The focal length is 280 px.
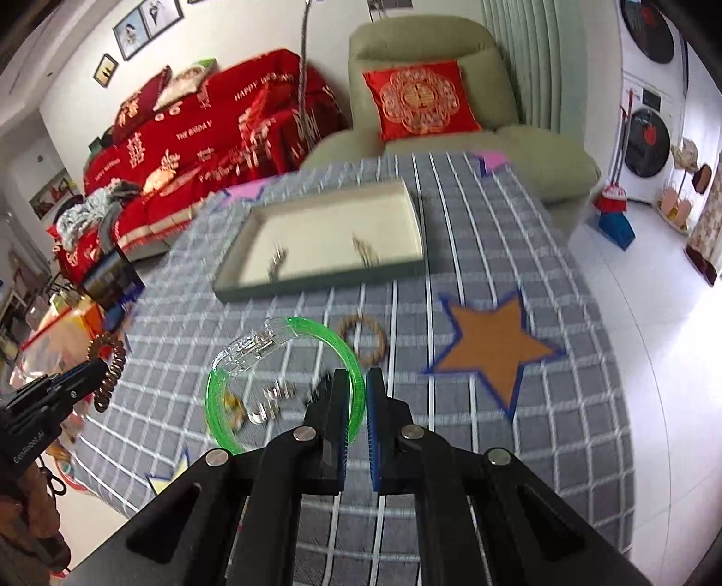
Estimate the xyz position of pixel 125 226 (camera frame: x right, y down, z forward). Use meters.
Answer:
(-1.391, -0.421, 1.224)

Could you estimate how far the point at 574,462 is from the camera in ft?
0.532

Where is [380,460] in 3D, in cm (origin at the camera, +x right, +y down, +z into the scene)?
(0.5, 4.3, 6.3)

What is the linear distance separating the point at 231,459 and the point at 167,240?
1652 millimetres

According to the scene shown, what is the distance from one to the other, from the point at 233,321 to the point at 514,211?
0.449 meters

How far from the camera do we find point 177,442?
242 millimetres

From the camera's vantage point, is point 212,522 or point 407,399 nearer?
point 212,522

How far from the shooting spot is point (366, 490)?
0.193 m

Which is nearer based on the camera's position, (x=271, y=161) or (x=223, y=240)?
(x=223, y=240)

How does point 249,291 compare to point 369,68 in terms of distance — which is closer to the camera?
point 249,291

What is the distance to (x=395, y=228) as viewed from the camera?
1.336 feet

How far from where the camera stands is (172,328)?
366mm

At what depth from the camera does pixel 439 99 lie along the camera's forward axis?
2.855ft

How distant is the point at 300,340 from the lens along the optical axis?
30.7 cm

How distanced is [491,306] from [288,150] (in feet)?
3.014

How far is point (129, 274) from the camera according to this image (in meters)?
0.613

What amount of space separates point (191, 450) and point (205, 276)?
0.293m
